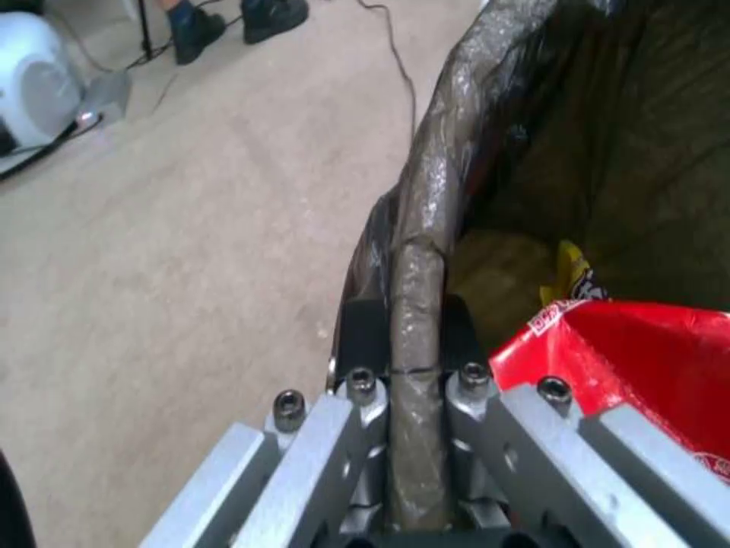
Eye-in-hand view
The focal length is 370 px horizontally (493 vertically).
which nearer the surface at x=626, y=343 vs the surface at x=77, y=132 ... The surface at x=626, y=343.
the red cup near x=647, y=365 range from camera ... 169 mm.
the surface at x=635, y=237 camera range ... 220 mm.
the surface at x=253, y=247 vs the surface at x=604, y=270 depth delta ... 599 mm.
